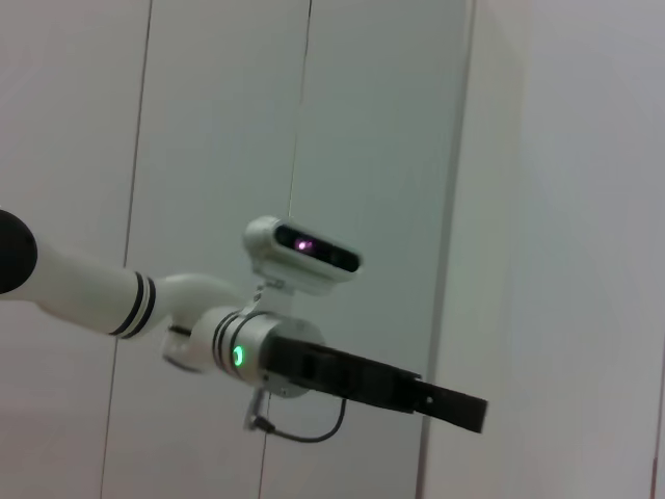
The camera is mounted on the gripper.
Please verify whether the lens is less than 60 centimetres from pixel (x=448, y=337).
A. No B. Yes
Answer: A. No
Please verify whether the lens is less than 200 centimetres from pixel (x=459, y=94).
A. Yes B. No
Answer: A. Yes
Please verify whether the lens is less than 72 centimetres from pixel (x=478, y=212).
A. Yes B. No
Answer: B. No
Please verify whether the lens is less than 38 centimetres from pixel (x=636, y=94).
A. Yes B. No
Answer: B. No
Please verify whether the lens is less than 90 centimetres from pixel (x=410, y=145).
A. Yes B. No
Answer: B. No
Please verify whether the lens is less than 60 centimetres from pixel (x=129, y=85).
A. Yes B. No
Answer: B. No
